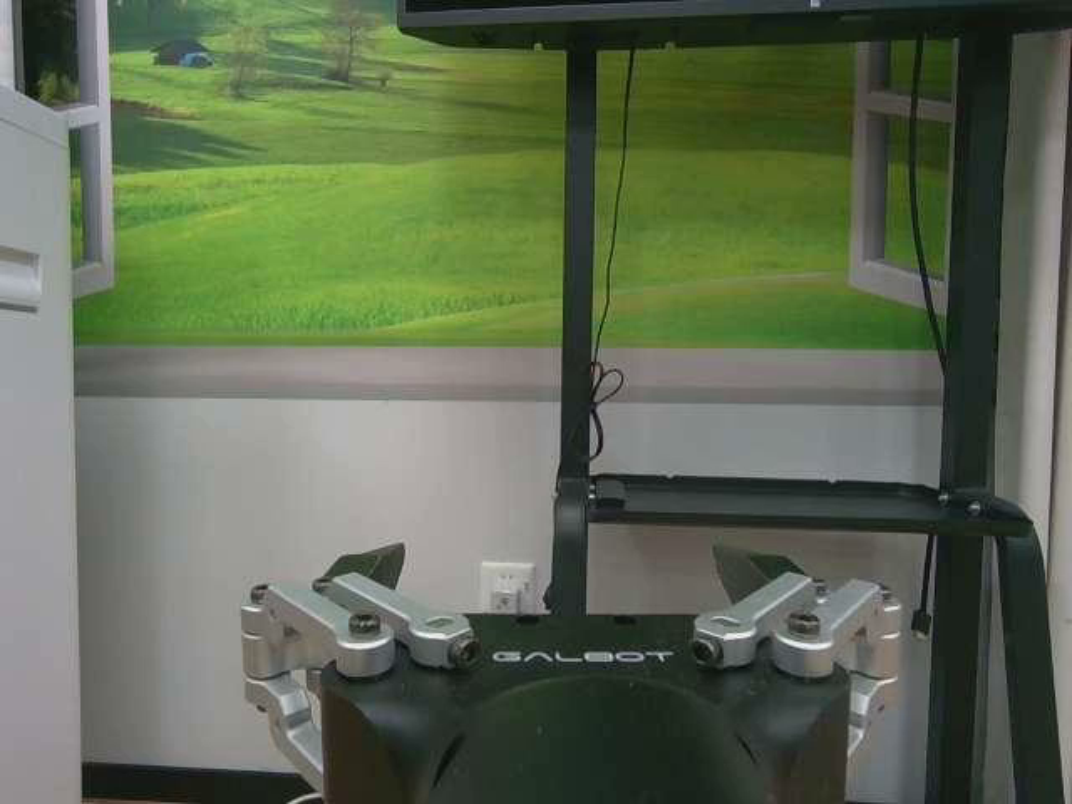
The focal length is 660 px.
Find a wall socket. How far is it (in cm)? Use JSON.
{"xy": [508, 582], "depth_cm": 103.5}
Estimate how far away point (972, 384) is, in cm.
84.5
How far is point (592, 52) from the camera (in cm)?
85.6
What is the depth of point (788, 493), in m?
0.850
